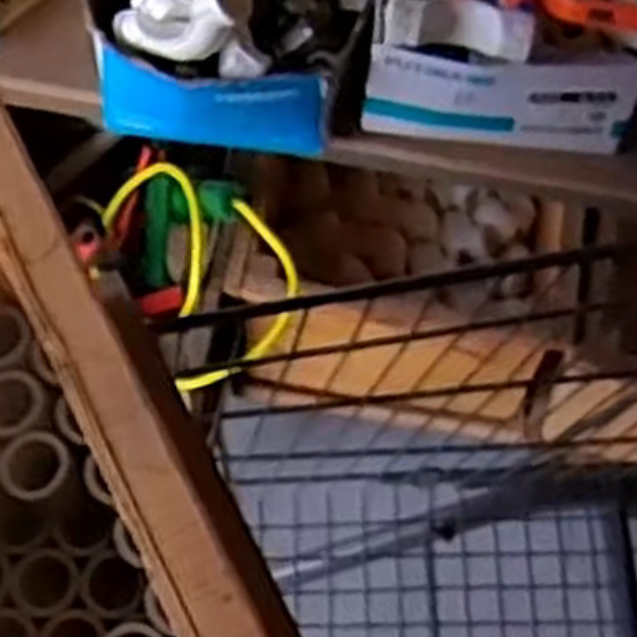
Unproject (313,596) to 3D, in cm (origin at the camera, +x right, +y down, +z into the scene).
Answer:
(-0.4, 20.7, 92.9)

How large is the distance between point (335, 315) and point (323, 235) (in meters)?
0.086

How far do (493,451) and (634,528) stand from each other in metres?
0.185

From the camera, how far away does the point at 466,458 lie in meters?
0.926

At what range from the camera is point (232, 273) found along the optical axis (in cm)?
116.8

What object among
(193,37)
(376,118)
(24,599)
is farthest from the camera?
(376,118)

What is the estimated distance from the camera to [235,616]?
0.333 m

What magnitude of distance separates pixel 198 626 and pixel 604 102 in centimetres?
68.1

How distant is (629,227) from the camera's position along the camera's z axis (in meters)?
1.182

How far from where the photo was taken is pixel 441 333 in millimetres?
1328

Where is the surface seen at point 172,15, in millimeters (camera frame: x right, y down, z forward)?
(-100, -207, 868)

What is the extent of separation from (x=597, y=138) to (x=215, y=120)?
29.0 centimetres

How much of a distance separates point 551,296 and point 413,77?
34.8 centimetres

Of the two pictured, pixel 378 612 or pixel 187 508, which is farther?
pixel 378 612

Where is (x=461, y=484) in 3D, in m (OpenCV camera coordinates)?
(0.112, 0.131, 0.981)

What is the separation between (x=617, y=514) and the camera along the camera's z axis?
3.352 ft

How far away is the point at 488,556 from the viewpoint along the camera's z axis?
0.965m

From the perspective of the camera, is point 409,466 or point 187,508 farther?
point 409,466

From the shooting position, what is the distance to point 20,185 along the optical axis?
399 millimetres

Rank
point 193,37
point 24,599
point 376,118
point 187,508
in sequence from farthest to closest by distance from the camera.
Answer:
point 376,118 → point 193,37 → point 24,599 → point 187,508

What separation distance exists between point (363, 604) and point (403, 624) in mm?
34

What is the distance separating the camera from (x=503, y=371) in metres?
1.202
